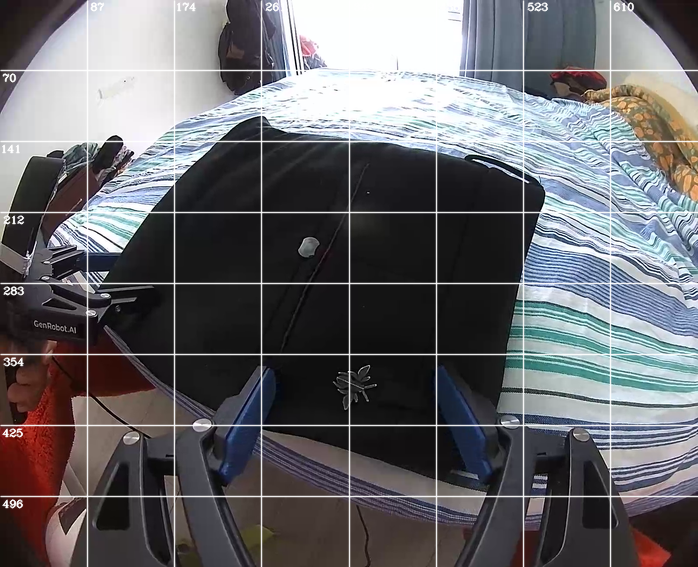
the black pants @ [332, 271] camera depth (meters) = 0.131
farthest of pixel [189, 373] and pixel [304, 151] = pixel [304, 151]
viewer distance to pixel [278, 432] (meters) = 0.116
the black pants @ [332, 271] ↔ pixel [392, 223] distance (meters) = 0.040
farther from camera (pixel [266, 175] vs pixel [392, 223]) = pixel [266, 175]
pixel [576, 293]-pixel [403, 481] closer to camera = pixel [403, 481]
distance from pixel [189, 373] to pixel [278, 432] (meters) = 0.064
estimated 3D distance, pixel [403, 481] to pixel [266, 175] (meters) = 0.210
